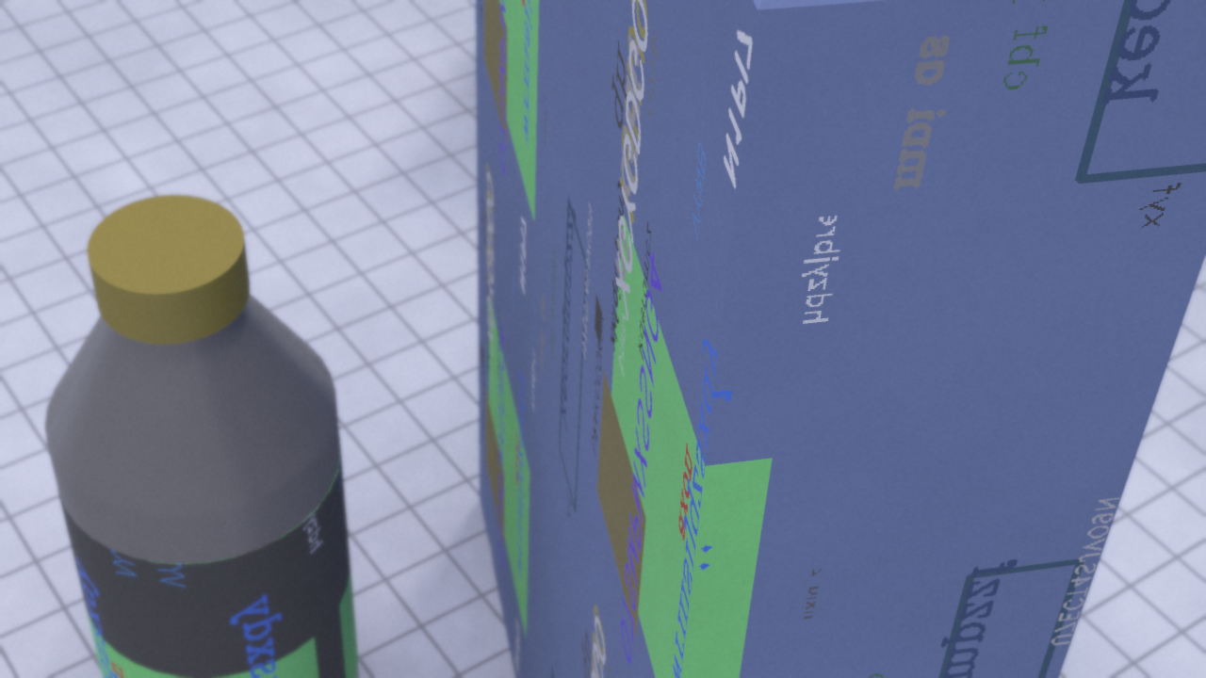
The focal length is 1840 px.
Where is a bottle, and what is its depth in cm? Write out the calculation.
Position in the image: (201, 462)
Endpoints: (49, 453), (338, 429)
Apparent span = sqrt((338 - 49)^2 + (453 - 429)^2) = 290 px
Physical span: about 5.9 cm
Depth = focal length * physical span / apparent span = 1840 * 5.9 / 290 = 37.4 cm
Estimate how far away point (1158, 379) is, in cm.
22.8
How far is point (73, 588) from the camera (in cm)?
48.2
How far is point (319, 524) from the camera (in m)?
0.392
